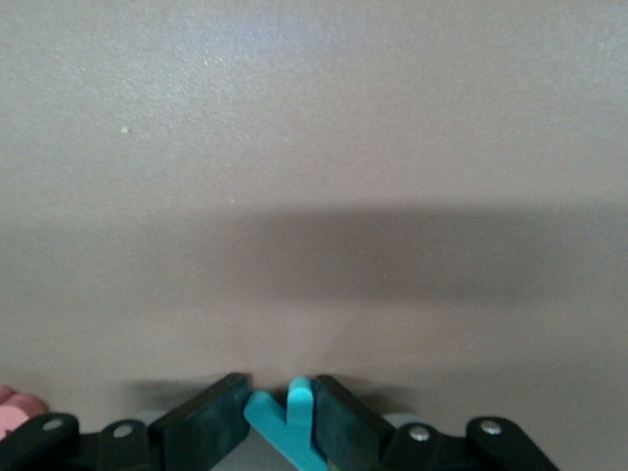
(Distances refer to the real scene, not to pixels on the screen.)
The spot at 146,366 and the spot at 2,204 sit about 7.0 cm from each other.
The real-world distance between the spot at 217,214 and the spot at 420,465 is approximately 8.9 cm.
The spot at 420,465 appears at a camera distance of 10.0 cm.
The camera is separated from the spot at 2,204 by 14.0 cm.
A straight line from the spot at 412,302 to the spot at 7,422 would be 13.9 cm long.
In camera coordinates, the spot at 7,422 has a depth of 14.3 cm.
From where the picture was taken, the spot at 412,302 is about 14.2 cm away.
